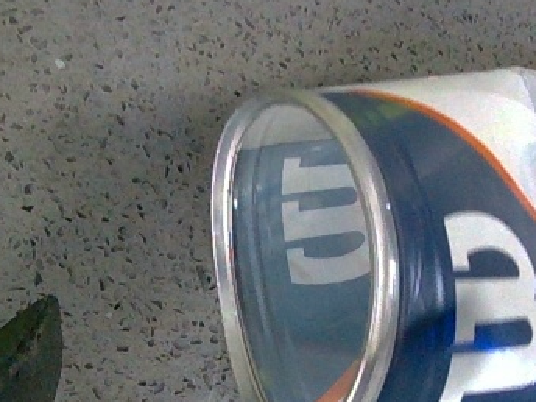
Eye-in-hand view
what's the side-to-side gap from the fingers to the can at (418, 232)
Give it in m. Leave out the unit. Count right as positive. 0.021
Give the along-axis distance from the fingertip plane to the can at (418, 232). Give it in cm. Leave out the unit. 1.6
